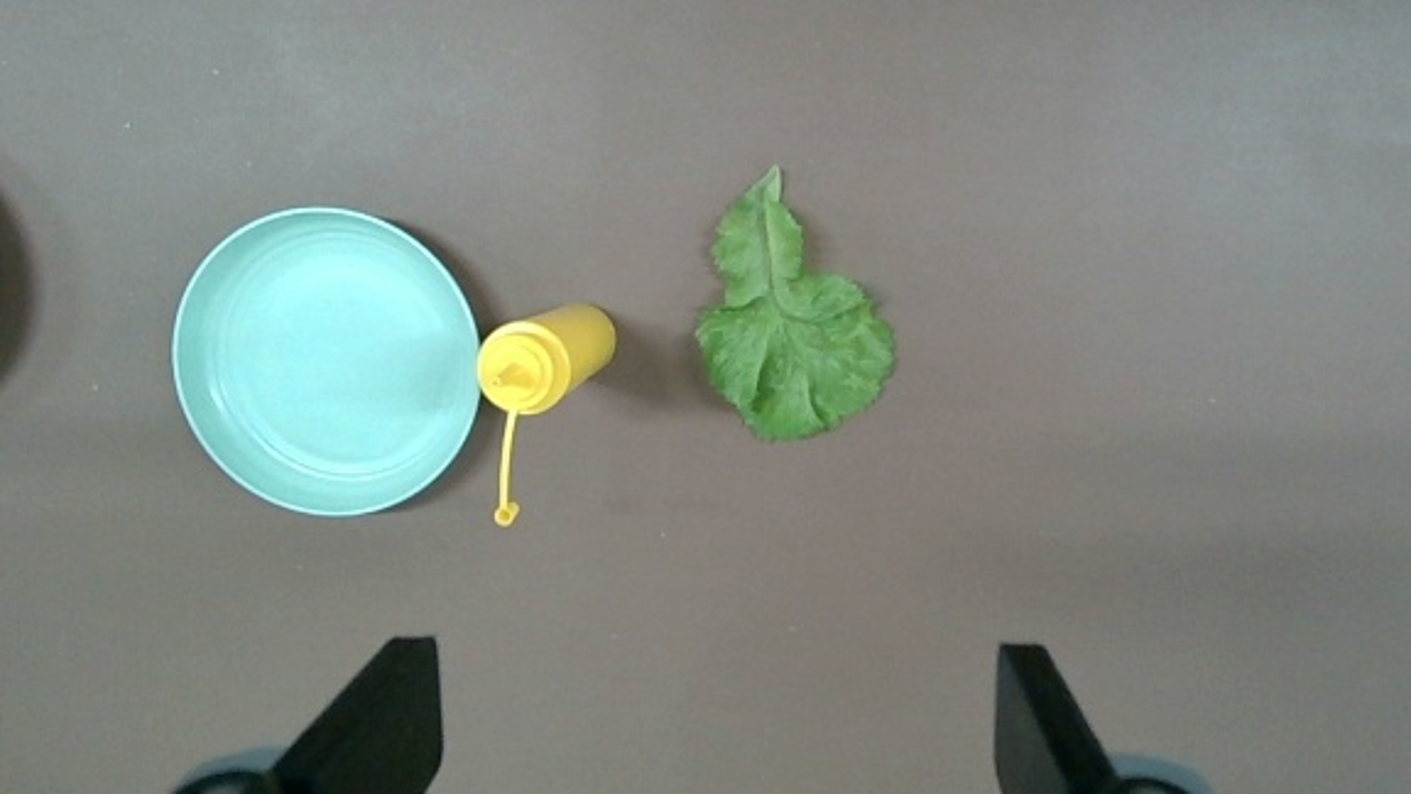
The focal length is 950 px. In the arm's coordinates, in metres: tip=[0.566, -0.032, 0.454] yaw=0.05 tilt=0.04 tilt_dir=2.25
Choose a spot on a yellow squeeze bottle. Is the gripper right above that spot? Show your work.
Yellow squeeze bottle: pixel (535, 359)
Going straight down, the gripper lands at: (784, 357)
Offset right in the image ≈ -0.119 m
Offset up in the image ≈ 0.017 m
Image right, in the arm's axes = (cos(yaw), sin(yaw)) = (cos(0.05), sin(0.05)) = (0.999, 0.050)
Image up, in the arm's axes = (-sin(yaw), cos(yaw)) = (-0.050, 0.999)
Move = offset right × image right + offset up × image up = -0.119 × (0.999, 0.050) + 0.017 × (-0.050, 0.999) = (-0.120, 0.011) m
Target = tip + move = (0.566, -0.032) + (-0.120, 0.011) = (0.446, -0.021) m
Distance to move = √((-0.120)² + 0.011²) = 0.121 m
Lined up (within 0.02 m)? 0.121 ≥ 0.02, so no
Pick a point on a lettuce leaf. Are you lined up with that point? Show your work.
Lettuce leaf: pixel (797, 341)
Going straight down, the gripper lands at: (784, 357)
Offset right in the image ≈ 0.008 m
Offset up in the image ≈ 0.010 m
Image right, in the arm's axes = (cos(yaw), sin(yaw)) = (cos(0.05), sin(0.05)) = (0.999, 0.050)
Image up, in the arm's axes = (-sin(yaw), cos(yaw)) = (-0.050, 0.999)
Move = offset right × image right + offset up × image up = 0.008 × (0.999, 0.050) + 0.010 × (-0.050, 0.999) = (0.007, 0.010) m
Target = tip + move = (0.566, -0.032) + (0.007, 0.010) = (0.573, -0.022) m
Distance to move = √(0.007² + 0.010²) = 0.012 m
Lined up (within 0.02 m)? 0.012 < 0.02, so yes
